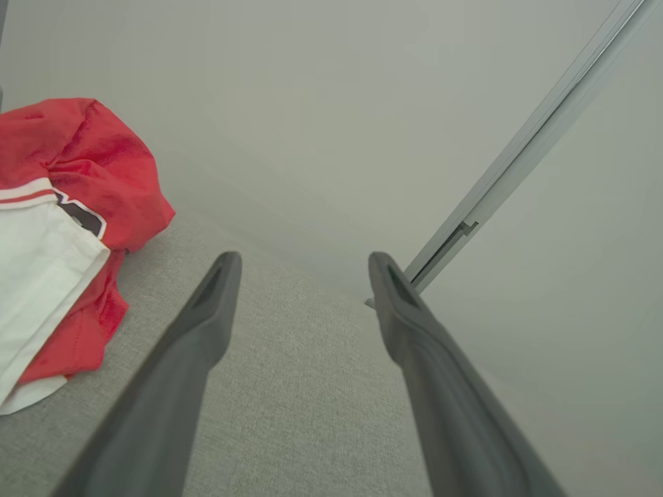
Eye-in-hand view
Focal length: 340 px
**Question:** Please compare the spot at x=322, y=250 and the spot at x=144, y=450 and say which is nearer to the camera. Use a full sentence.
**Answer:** Between the spot at x=322, y=250 and the spot at x=144, y=450, the one more in the foreground is the spot at x=144, y=450.

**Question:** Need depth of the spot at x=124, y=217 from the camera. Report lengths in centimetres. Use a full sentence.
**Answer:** The depth of the spot at x=124, y=217 is 23.1 cm.

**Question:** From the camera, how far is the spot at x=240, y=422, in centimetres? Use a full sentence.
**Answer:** The distance between the lens and the spot at x=240, y=422 is 23.0 cm.

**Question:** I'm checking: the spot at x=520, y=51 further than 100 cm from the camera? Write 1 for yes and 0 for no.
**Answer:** 0

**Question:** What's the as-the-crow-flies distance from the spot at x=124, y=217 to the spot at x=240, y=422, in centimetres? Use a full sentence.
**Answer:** From the spot at x=124, y=217 to the spot at x=240, y=422 it is 16.3 cm.

